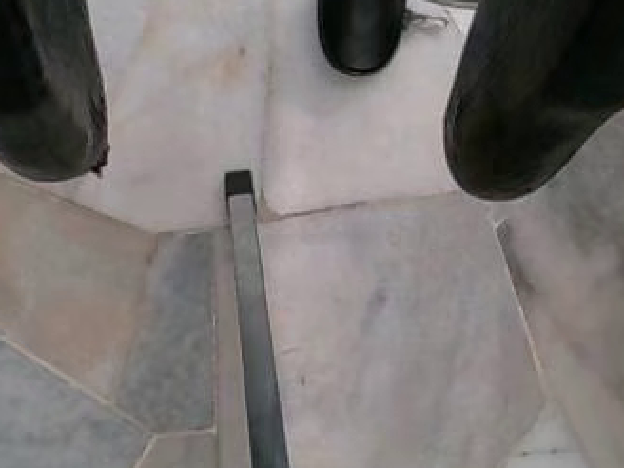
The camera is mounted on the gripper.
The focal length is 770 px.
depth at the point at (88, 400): 65 centimeters
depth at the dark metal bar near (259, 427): 56 centimeters
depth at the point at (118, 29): 62 centimeters
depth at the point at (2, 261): 63 centimeters
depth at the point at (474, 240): 67 centimeters
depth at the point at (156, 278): 65 centimeters
